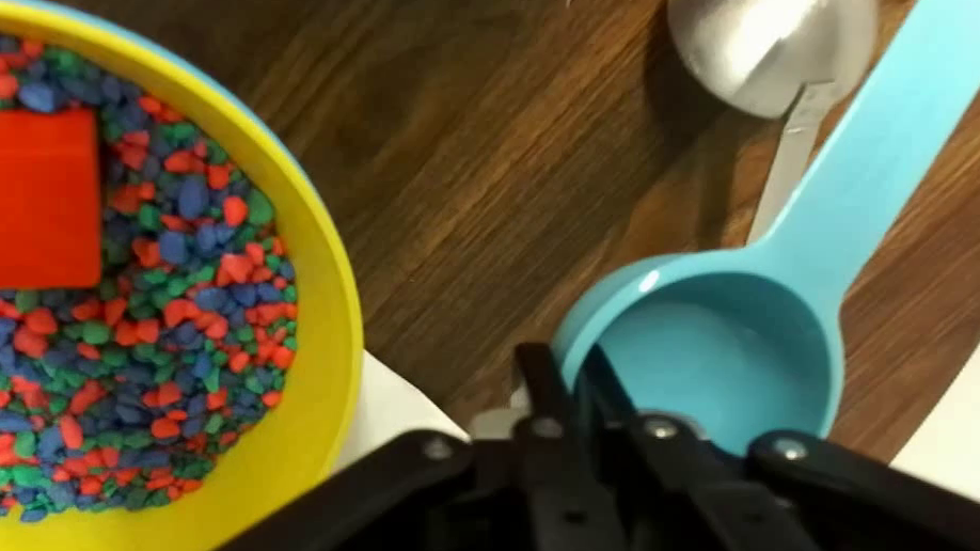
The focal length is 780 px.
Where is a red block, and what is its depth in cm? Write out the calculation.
Position in the image: (18, 203)
Edge pixels: (6, 110), (9, 290)
Size in pixels = √((9 - 6)² + (290 - 110)²) = 180 px
Physical size ≈ 3.8 cm
Depth = focal length × physical size / size in pixels = 780 × 3.8 / 180 = 16.5 cm
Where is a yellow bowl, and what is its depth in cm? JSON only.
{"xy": [322, 341], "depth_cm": 22.1}
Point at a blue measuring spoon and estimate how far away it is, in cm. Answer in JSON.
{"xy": [792, 266], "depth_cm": 16.0}
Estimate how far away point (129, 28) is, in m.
0.225
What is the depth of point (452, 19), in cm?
24.7
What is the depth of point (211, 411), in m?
0.235
